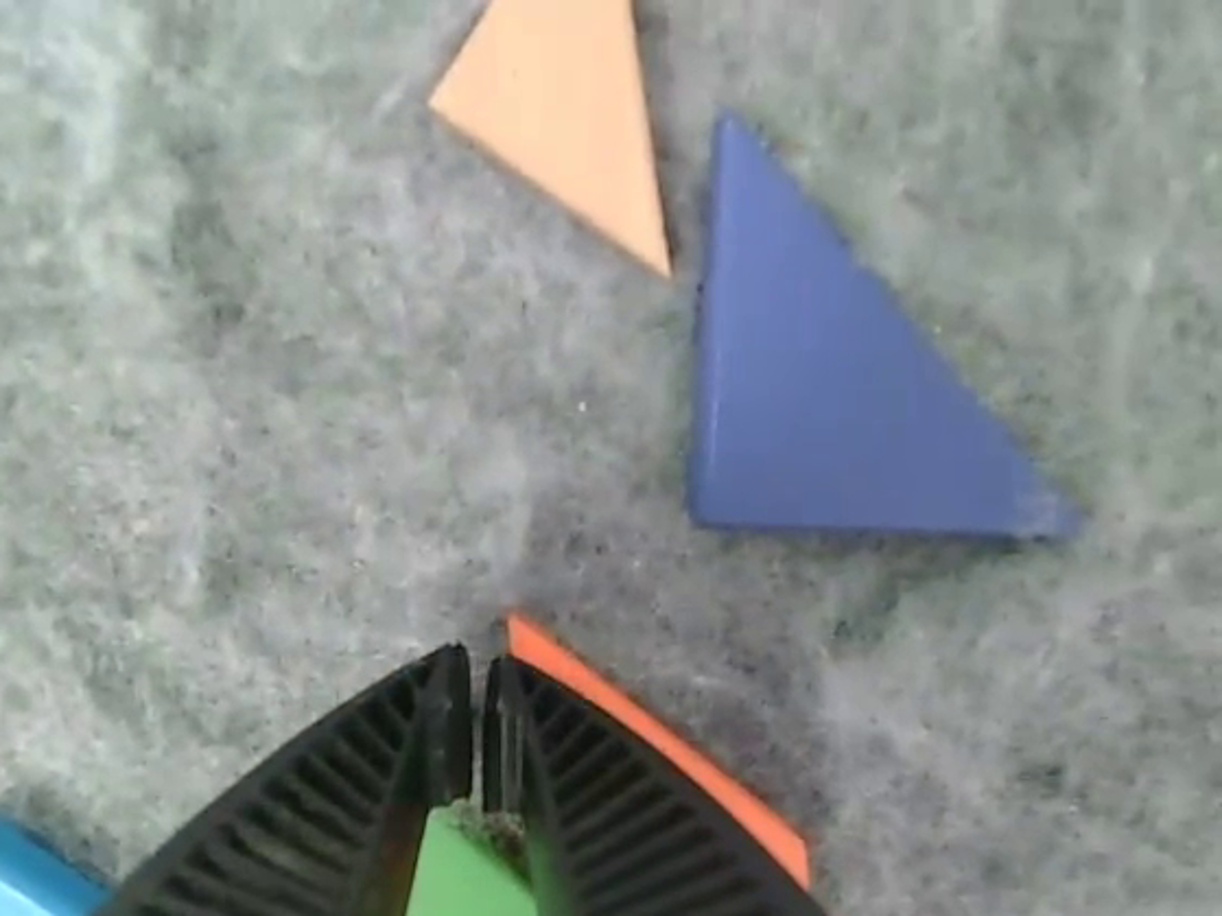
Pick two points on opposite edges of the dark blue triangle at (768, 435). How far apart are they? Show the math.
Real span: about 3.3 cm
Edges: (692, 501), (906, 318)
Apparent span = sqrt((906 - 692)^2 + (501 - 318)^2) = 282 px
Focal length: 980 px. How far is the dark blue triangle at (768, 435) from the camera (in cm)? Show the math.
Depth = focal length * real span / apparent span = 980 * 3.3 / 282 = 11.5 cm
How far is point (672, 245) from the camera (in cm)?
12.2
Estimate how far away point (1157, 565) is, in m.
0.128
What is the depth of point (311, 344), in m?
0.124
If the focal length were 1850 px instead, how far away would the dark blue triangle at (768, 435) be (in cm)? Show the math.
Depth = focal length * real span / apparent span = 1850 * 3.3 / 282 = 21.6 cm
